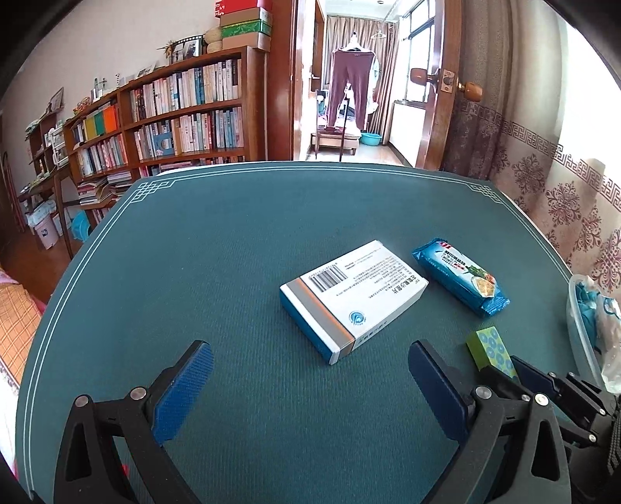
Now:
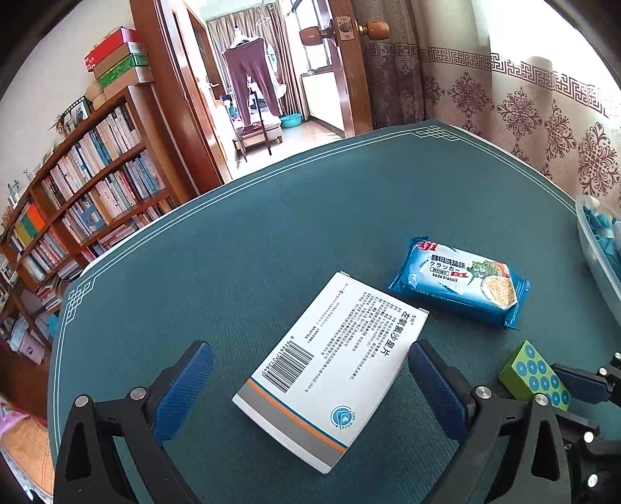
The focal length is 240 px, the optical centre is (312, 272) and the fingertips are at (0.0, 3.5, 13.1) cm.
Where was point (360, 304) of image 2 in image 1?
[385, 261]
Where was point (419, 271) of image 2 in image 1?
[434, 253]
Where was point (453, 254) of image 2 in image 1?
[460, 256]
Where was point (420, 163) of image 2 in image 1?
[463, 206]
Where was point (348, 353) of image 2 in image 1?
[370, 283]
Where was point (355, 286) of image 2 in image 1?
[385, 251]
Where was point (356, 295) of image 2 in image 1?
[384, 256]
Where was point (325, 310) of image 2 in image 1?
[362, 256]
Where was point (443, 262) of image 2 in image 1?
[451, 256]
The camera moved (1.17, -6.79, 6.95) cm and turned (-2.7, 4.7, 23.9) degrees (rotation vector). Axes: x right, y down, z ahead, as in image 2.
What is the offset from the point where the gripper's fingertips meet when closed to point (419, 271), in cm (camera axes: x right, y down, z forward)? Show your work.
Match in image 1: (434, 253)
Lens distortion: too large to triangulate
Estimated depth ~ 13.9 cm
Right of the camera ~ 6.7 cm
Down from the camera ~ -0.1 cm
From the fingertips = (right, down, depth) - fingertips = (6.7, -0.1, 13.9) - (0.0, 3.5, 13.1) = (6.7, -3.6, 0.8) cm
Between the fingers? no
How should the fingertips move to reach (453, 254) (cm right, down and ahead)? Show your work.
Match in image 1: (460, 256)
Lens distortion: too large to triangulate
Estimated depth ~ 14.3 cm
Right of the camera ~ 9.7 cm
Down from the camera ~ -1.3 cm
From the fingertips = (right, down, depth) - fingertips = (9.7, -1.3, 14.3) - (0.0, 3.5, 13.1) = (9.7, -4.8, 1.2) cm
Between the fingers? no
